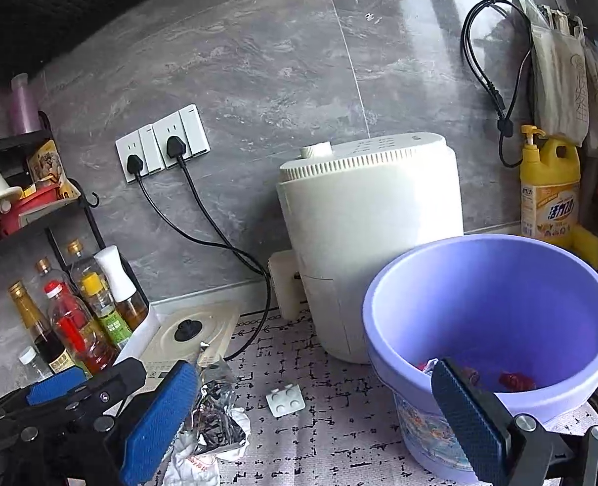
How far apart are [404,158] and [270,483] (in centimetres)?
34.0

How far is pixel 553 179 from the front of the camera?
385 mm

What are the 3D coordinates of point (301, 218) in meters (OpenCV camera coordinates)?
(0.003, -0.024, 0.307)

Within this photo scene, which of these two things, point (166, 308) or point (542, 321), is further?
point (166, 308)

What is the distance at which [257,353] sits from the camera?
1.459 ft

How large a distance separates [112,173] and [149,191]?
0.302 ft

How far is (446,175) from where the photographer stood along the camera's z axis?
262 mm

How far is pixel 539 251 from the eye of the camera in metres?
0.21

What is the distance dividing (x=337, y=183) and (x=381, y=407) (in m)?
0.24

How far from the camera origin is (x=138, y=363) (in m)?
0.15

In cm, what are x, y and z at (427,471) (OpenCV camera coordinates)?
(11.9, 21.0, 20.4)

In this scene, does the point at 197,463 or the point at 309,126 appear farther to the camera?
the point at 309,126

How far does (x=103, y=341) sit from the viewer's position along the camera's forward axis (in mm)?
446

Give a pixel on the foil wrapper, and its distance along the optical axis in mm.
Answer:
[214, 415], 292 mm

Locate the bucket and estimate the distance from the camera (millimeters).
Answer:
[491, 311], 260 millimeters

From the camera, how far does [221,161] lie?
0.49 m

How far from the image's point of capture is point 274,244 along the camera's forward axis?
54.5 cm

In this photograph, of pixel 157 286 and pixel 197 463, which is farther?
pixel 157 286

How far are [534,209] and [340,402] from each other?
1.501 feet
